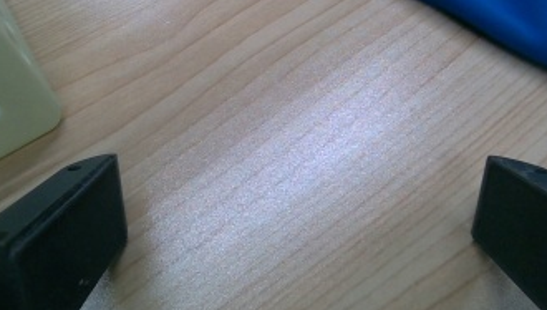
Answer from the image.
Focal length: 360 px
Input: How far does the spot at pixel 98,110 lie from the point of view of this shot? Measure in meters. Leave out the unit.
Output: 0.112
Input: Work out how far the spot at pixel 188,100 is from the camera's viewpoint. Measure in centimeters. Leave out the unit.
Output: 11.5
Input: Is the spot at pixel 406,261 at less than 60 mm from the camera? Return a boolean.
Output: false
